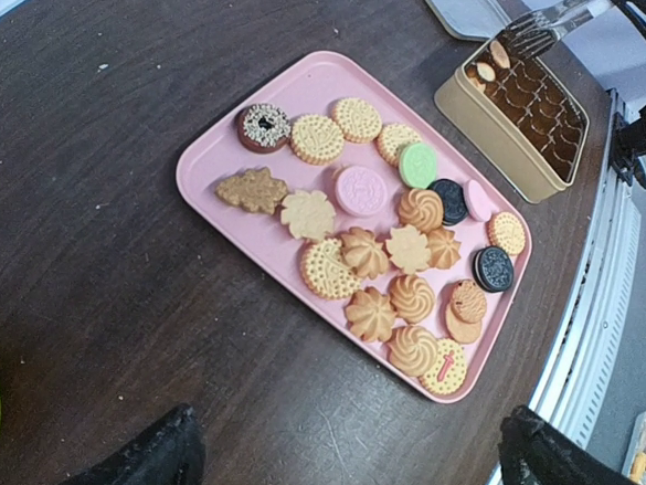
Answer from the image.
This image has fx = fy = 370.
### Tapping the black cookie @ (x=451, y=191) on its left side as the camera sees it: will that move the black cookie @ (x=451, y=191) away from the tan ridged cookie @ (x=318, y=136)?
Yes.

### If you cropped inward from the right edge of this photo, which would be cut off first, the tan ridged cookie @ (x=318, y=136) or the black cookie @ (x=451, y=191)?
The black cookie.

